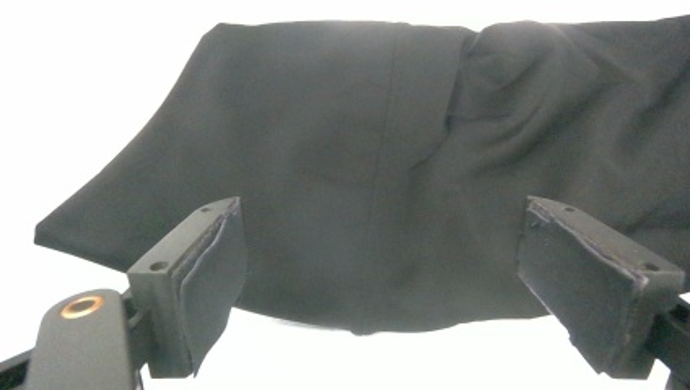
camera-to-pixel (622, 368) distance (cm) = 7
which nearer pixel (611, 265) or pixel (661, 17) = pixel (611, 265)
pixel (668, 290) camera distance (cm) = 6
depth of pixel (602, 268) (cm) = 7
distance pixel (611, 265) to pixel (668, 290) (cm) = 1
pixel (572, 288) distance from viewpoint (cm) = 8
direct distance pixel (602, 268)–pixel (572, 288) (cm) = 1
